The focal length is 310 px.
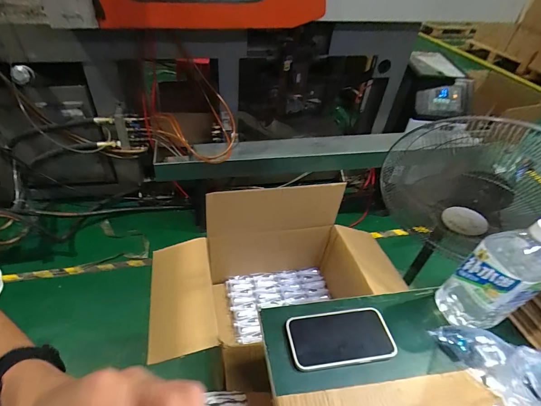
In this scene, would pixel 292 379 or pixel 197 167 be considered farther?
pixel 197 167

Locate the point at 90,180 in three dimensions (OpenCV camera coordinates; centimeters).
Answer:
(-95.3, -12.1, 153.4)

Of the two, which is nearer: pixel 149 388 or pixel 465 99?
pixel 149 388

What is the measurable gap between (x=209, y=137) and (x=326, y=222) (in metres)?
0.877

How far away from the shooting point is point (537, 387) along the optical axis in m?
0.440

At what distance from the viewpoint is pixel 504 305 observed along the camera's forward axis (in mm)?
477

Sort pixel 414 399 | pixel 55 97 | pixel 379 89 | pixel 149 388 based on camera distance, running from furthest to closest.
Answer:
pixel 379 89
pixel 55 97
pixel 414 399
pixel 149 388

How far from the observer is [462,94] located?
1566 mm

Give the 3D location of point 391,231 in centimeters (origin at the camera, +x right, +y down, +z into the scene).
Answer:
(64.4, 15.5, 171.7)

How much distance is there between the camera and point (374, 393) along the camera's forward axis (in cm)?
45.6

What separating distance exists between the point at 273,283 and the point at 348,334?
1.672ft

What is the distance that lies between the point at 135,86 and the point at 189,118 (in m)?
0.416

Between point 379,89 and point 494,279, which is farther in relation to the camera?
point 379,89

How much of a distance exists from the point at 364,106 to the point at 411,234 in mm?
1054

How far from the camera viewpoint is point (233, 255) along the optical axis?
0.950m

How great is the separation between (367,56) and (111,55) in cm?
109.6

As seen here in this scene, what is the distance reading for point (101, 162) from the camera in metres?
1.492

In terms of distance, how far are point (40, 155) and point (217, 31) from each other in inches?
37.78

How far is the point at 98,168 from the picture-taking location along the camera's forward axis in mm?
1515

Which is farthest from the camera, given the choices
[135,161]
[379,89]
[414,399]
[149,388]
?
[379,89]

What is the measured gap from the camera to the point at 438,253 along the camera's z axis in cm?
109.6

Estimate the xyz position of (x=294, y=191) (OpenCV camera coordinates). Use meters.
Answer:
(0.060, -0.030, 0.818)

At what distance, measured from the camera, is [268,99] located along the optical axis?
4.952 feet
